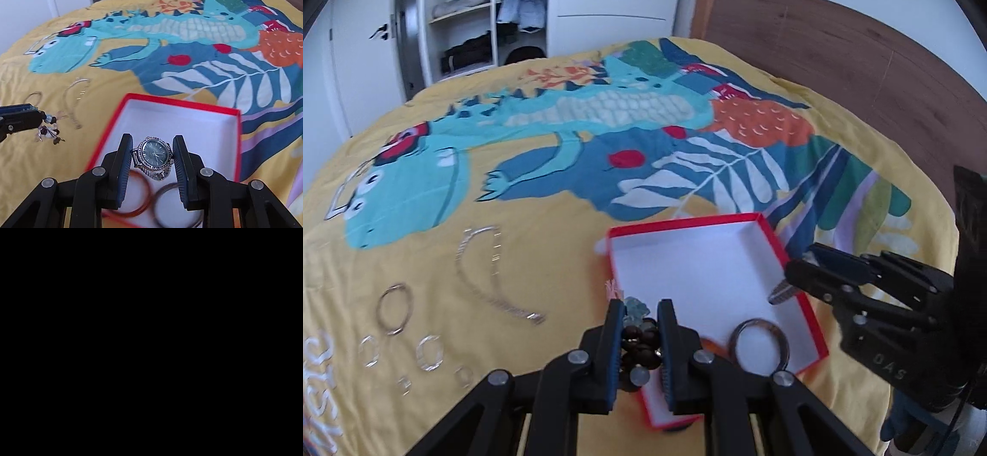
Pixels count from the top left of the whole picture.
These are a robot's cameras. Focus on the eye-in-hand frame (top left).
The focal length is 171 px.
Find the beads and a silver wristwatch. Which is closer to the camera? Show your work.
Beads: at (49, 131), depth ≈ 15.1 cm
Silver wristwatch: at (154, 155), depth ≈ 10.7 cm
Depths: 10.7 < 15.1
Answer: silver wristwatch
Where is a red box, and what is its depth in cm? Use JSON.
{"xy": [176, 102], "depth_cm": 29.0}
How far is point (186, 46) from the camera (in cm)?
48.2
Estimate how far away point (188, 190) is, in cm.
6.7
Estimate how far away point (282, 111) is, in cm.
27.0
